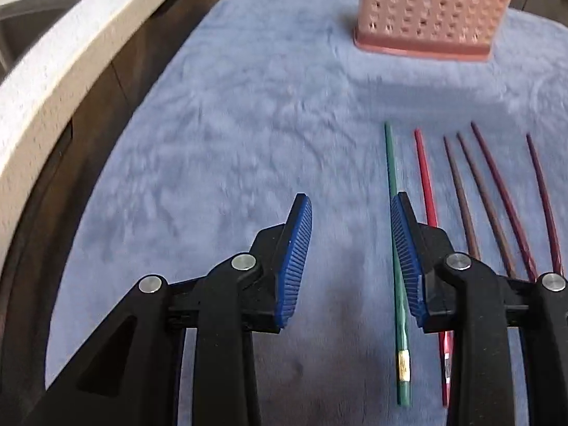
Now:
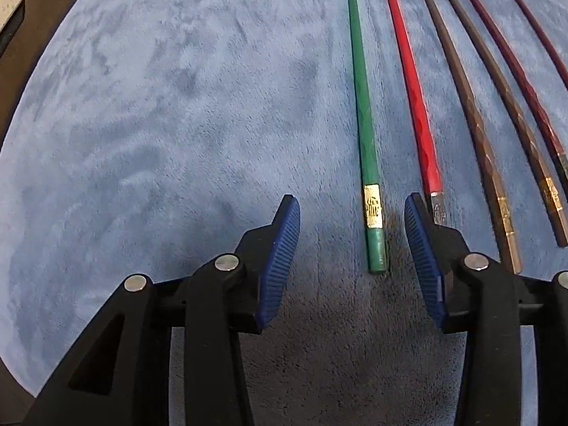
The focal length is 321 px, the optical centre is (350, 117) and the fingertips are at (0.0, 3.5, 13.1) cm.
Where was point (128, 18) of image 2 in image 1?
[187, 176]
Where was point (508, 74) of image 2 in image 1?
[515, 246]
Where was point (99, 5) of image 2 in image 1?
[153, 147]
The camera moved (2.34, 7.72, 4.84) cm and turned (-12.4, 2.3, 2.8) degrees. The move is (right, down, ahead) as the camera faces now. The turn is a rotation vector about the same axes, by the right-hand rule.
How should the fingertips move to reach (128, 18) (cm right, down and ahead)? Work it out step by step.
Same point in image 1: (187, 176)
Lens distortion: too large to triangulate
Depth ≈ 18.9 cm
Right of the camera ≈ -16.6 cm
Down from the camera ≈ -7.4 cm
Offset = (right, down, depth) − fingertips = (-16.6, -7.4, 18.9) − (0.0, 3.5, 13.1) = (-16.6, -10.9, 5.8) cm
If I closed now, would that point be between the fingertips? no
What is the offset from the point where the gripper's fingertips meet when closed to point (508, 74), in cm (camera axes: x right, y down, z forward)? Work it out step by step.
Same point in image 1: (515, 246)
Lens distortion: too large to triangulate
Depth ≈ 19.2 cm
Right of the camera ≈ 10.4 cm
Down from the camera ≈ -2.9 cm
Offset = (right, down, depth) − fingertips = (10.4, -2.9, 19.2) − (0.0, 3.5, 13.1) = (10.4, -6.4, 6.1) cm
If I closed now, would that point be between the fingertips? no
